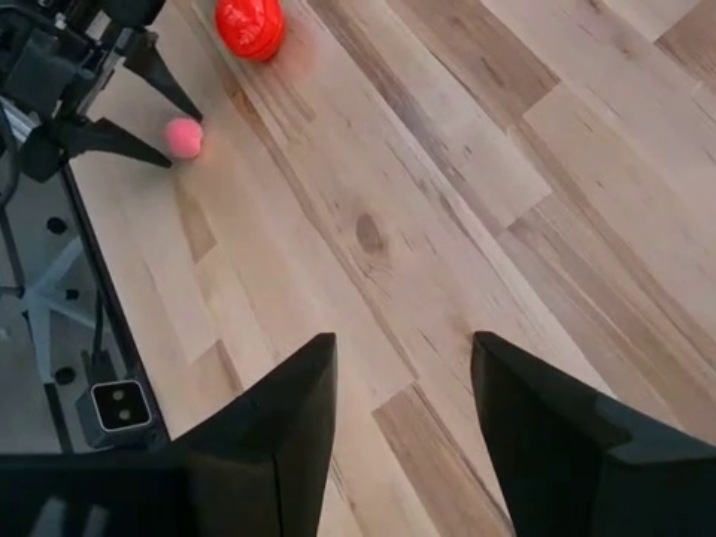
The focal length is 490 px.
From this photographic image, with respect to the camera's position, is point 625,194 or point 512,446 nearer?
point 512,446

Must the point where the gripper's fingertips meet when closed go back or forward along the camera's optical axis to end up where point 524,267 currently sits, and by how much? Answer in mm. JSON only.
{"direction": "forward", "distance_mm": 171}

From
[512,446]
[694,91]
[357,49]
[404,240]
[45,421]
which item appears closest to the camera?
[512,446]

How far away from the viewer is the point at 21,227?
216.4 centimetres

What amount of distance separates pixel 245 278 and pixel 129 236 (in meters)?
0.160

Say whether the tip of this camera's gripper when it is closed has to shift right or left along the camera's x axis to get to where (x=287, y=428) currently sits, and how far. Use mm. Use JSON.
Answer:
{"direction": "left", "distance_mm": 21}

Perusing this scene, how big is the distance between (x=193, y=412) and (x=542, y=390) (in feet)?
1.245

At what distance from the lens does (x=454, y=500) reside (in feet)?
0.939

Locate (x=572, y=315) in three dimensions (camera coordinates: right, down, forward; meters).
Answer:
(0.118, 0.026, 0.264)

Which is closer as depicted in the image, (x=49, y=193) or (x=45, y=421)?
(x=45, y=421)

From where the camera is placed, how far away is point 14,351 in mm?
1936

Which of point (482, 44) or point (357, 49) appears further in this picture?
point (357, 49)

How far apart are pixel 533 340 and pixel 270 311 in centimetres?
19.4

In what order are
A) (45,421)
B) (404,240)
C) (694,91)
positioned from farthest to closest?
(45,421), (404,240), (694,91)

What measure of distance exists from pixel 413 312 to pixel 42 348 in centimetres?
203.9

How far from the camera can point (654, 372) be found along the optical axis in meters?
0.242

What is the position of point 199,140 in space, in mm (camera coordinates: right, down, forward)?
(-138, -111, 420)

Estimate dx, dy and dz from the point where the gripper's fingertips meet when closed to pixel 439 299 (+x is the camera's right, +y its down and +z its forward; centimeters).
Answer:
(3.9, 0.1, 19.5)

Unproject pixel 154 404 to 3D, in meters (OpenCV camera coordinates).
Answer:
(-0.176, 0.118, 0.418)

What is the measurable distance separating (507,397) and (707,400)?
0.208 metres

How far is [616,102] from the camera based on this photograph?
0.264 metres

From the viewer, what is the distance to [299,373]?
8.3 cm

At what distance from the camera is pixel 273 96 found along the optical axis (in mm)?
394

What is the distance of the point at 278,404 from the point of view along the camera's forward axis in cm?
7.1

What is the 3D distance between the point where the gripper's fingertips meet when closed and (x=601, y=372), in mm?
190

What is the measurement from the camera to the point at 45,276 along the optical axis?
6.165 ft

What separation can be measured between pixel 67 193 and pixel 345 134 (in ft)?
1.174
